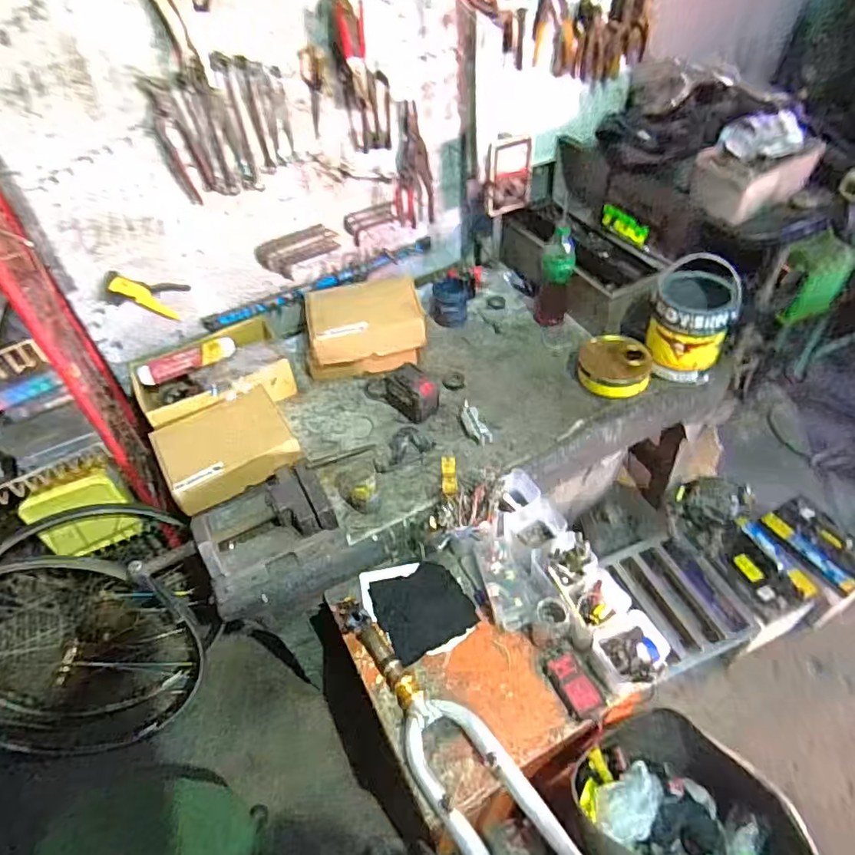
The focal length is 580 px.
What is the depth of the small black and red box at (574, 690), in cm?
98.7
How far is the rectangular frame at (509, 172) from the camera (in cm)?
145.4
